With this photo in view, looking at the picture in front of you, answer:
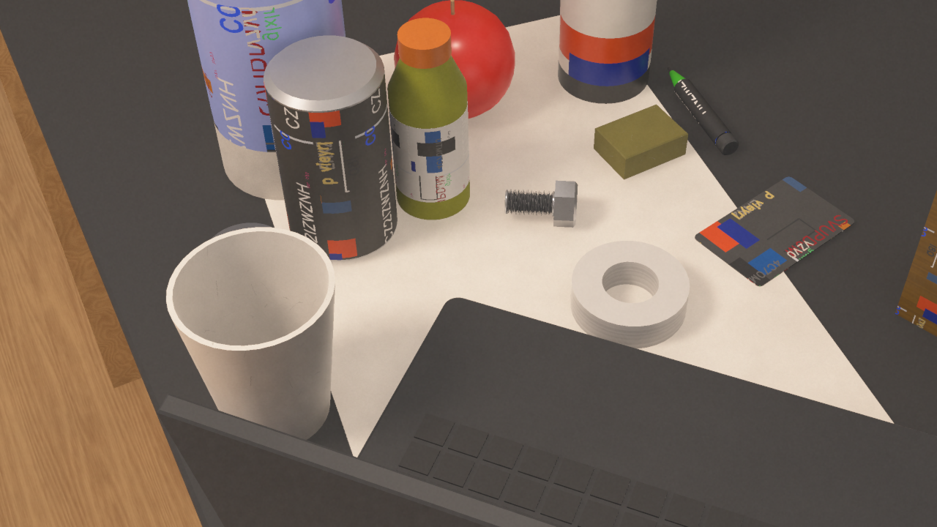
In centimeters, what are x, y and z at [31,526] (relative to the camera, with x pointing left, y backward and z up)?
(50.1, -142.7, -30.1)

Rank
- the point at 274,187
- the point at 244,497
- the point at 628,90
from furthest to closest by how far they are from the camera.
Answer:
the point at 628,90
the point at 274,187
the point at 244,497

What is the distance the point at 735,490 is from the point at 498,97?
31.5 centimetres

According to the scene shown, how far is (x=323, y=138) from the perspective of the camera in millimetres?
671

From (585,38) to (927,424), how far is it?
0.324 metres

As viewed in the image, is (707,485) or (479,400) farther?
(479,400)

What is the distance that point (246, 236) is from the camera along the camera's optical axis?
631 mm

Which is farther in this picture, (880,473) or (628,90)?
(628,90)

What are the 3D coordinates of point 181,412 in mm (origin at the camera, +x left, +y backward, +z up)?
(98, -423, -51)

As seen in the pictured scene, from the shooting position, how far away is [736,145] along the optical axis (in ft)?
2.627

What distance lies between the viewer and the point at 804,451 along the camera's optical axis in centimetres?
62.9

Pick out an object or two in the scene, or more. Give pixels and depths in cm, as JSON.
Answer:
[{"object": "card", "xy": [774, 230], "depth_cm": 75.4}, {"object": "bottle", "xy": [429, 123], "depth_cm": 71.3}]

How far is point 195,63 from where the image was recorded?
887 millimetres

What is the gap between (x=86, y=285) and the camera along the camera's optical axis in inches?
56.47

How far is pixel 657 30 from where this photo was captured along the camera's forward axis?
2.960 feet

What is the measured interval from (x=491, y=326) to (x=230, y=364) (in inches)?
6.45

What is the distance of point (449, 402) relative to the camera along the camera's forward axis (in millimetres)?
655

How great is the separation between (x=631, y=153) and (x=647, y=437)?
0.698ft
